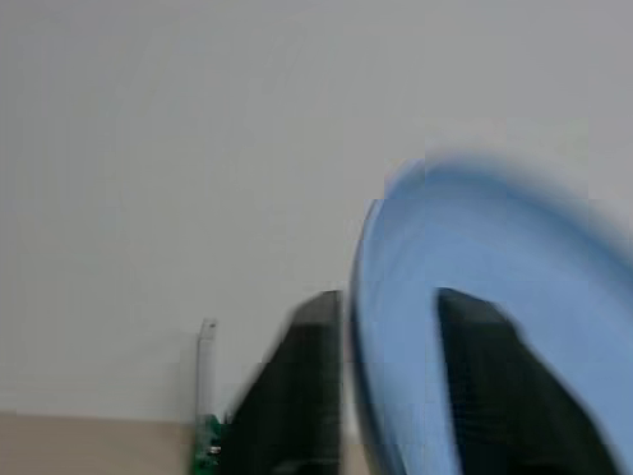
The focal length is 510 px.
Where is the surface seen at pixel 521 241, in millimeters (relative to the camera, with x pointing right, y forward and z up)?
(79, 191, -2)

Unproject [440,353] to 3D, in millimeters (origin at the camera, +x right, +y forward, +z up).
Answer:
(22, 87, -20)

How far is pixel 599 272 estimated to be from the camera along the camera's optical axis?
0.205m

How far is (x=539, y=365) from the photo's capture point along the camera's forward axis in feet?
0.244

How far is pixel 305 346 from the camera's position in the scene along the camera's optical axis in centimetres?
7.7

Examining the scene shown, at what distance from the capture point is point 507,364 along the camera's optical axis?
7.3 cm

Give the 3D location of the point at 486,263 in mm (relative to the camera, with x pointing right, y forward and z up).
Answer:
(61, 179, -9)

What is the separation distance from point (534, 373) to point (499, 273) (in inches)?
4.52

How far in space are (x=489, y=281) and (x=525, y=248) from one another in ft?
0.087

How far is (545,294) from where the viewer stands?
7.46 inches

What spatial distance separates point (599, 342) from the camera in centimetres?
19.3

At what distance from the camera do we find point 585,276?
0.201m

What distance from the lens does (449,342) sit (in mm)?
83

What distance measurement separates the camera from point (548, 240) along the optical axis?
0.648ft

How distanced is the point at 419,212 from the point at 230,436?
114 mm
